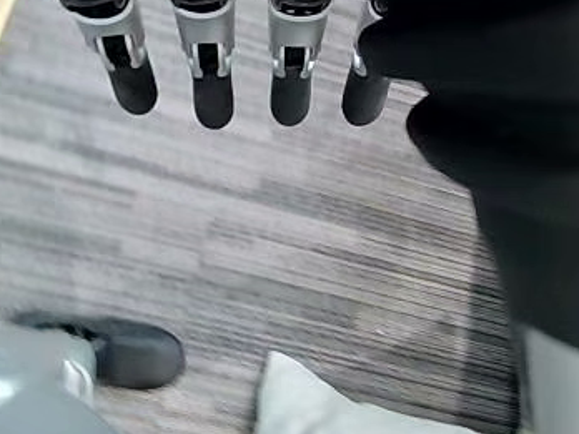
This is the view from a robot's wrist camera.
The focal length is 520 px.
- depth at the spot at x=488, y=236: 72 millimeters.
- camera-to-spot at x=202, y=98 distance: 183 millimeters.
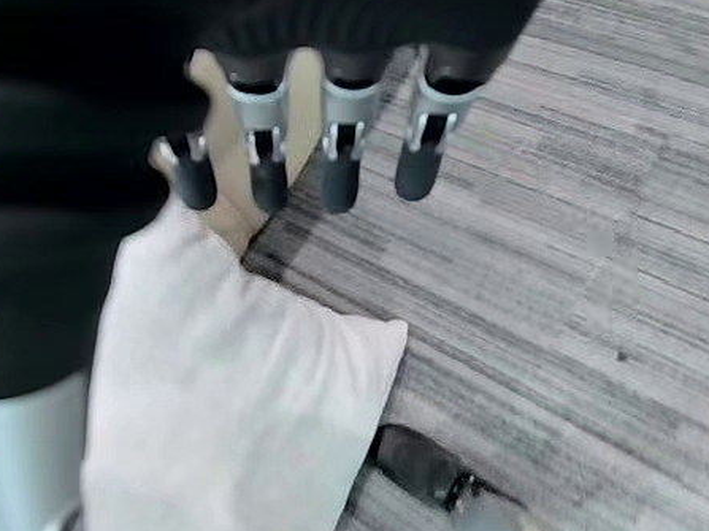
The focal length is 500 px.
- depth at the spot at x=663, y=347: 535 millimeters.
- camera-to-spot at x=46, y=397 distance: 60 millimeters.
